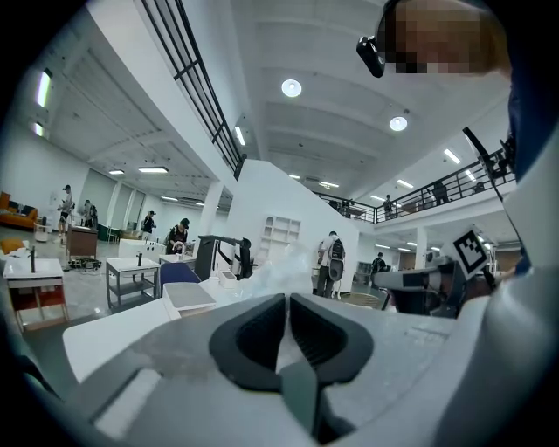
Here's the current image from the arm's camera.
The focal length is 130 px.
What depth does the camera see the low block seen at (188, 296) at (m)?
about 0.492 meters
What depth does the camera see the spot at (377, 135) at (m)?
about 3.675 meters
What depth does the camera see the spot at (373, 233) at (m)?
about 5.395 meters
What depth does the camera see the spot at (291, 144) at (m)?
about 5.363 meters
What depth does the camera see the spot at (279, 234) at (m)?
about 3.525 meters
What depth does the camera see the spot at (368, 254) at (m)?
about 6.330 meters
